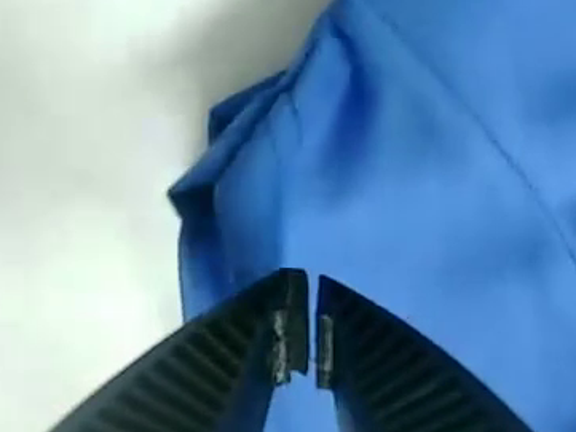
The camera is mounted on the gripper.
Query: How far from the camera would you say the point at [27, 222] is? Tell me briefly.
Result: About 15 centimeters from the camera.
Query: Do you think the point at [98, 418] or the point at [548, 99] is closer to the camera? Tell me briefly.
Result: The point at [98, 418], by the look of it.
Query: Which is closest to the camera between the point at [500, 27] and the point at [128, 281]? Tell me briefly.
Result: The point at [500, 27] is the nearer one.
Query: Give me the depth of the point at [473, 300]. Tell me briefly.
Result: Looks like 14 centimeters.
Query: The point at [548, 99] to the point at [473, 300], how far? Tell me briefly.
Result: About 4 centimeters.
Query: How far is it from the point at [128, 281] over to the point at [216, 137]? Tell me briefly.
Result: Straight line: 4 centimeters.
